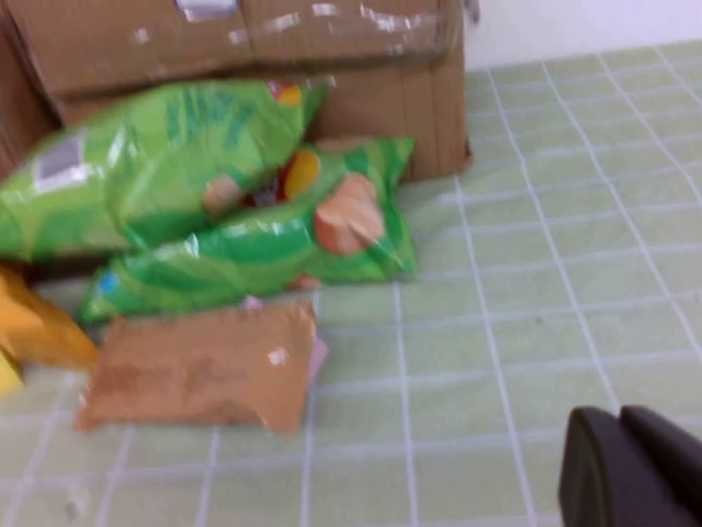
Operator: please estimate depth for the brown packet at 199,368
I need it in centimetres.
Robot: 31.4
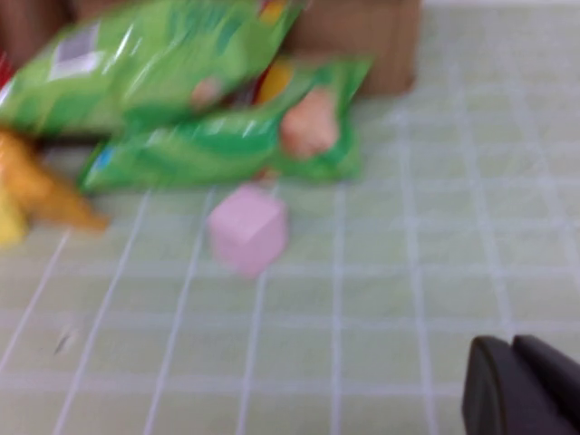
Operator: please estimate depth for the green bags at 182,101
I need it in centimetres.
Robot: 34.3
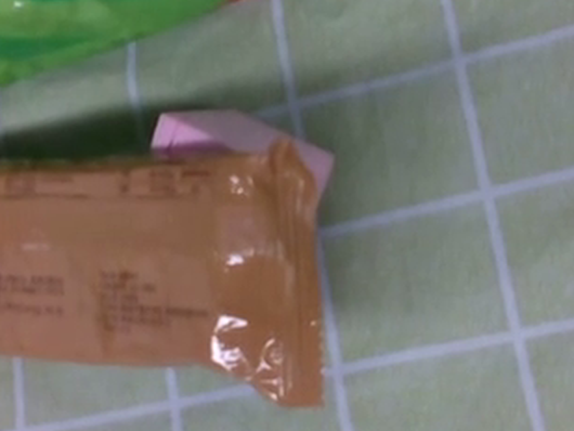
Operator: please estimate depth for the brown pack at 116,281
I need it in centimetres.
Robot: 28.0
